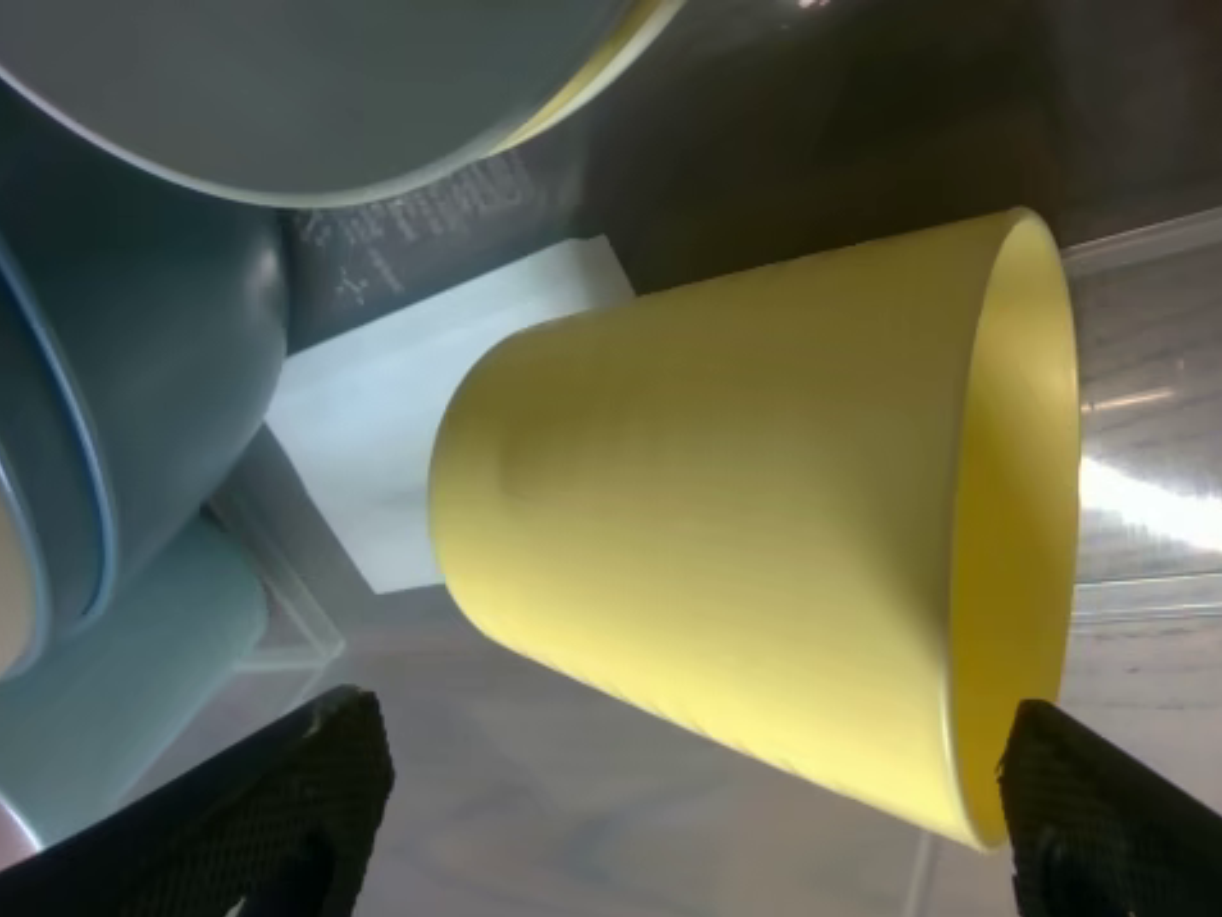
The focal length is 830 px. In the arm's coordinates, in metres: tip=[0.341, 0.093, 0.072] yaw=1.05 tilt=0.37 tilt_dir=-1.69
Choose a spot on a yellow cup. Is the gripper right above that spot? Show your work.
Yellow cup: at (757, 464)
Going straight down, the gripper lands at: (835, 415)
Offset right in the image ≈ 0.003 m
Offset up in the image ≈ 0.032 m, ignoring height (the point only appears below the landing spot because of the viewpoint)
Image right, in the arm's axes = (cos(yaw), sin(yaw)) = (cos(1.05), sin(1.05)) = (0.498, 0.867)
Image up, in the arm's axes = (-sin(yaw), cos(yaw)) = (-0.867, 0.498)
Move = offset right · image right + offset up · image up = 0.003 · (0.498, 0.867) + 0.032 · (-0.867, 0.498) = (-0.026, 0.019) m
Target = tip + move = (0.341, 0.093) + (-0.026, 0.019) = (0.315, 0.112) m
Length of the move = √((-0.026)² + 0.019²) = 0.032 m
Lined up (within 0.02 m)? 0.032 ≥ 0.02, so no
